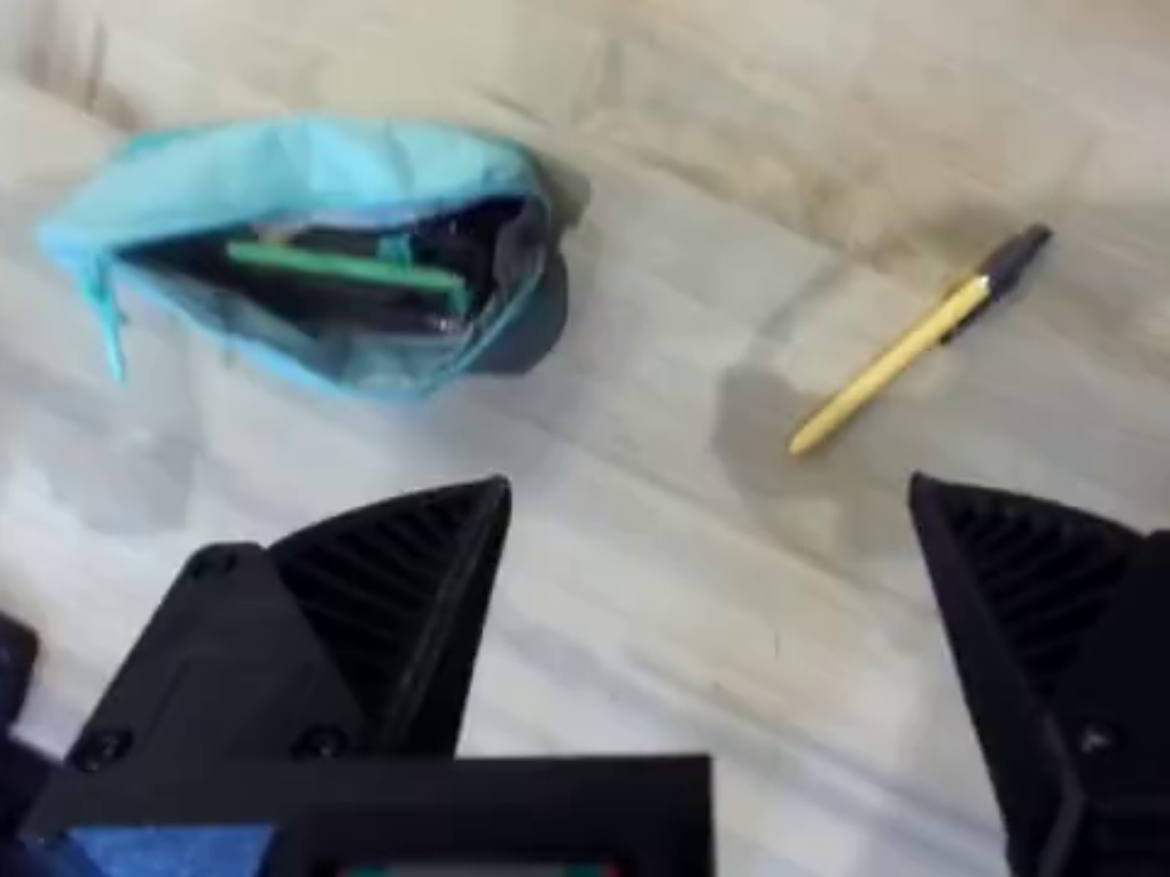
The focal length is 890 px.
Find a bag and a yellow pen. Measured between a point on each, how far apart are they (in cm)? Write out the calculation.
Bag: pixel (308, 244), depth ≈ 41.7 cm
Yellow pen: pixel (912, 342), depth ≈ 39.5 cm
Difference across the image ≈ 28.1 cm
Depth difference = 41.7 - 39.5 = 2.2 cm
Distance = √(difference across the image² + depth difference²) = √(28.1² + 2.2²) = 28.2 cm
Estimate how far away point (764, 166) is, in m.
0.402
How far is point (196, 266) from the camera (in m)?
0.404
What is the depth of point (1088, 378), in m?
0.392
